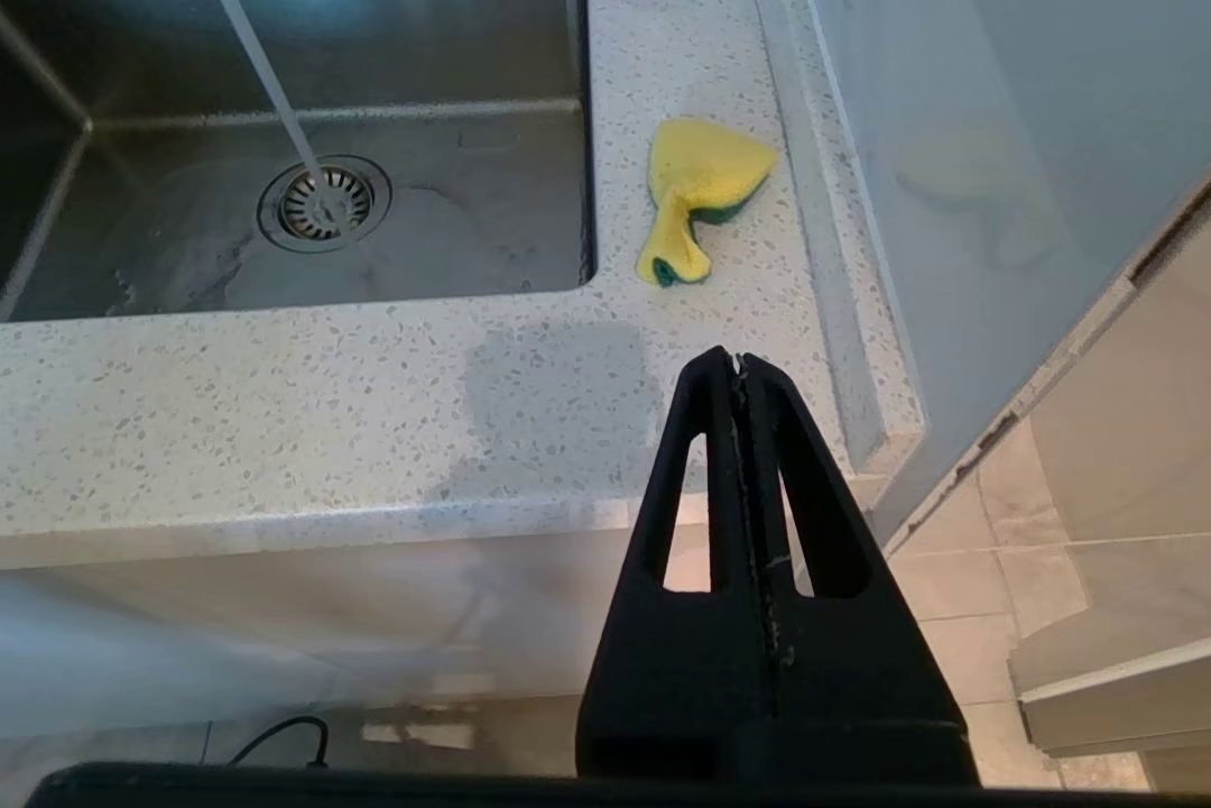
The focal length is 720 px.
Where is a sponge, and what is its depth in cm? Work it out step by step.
Position in the image: (711, 164)
Opposite edges: (661, 285), (723, 127)
Size in pixels = √((723 − 661)² + (285 − 127)²) = 170 px
Real size ≈ 8.0 cm
Depth = focal length × real size ÷ size in pixels = 720 × 8.0 ÷ 170 = 33.9 cm
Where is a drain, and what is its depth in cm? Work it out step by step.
Position in the image: (307, 214)
Opposite edges: (259, 224), (389, 184)
Size in pixels = √((389 − 259)² + (224 − 184)²) = 136 px
Real size ≈ 11.2 cm
Depth = focal length × real size ÷ size in pixels = 720 × 11.2 ÷ 136 = 59.3 cm
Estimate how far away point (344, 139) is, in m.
0.649
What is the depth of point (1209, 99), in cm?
12.2
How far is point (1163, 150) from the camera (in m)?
0.133
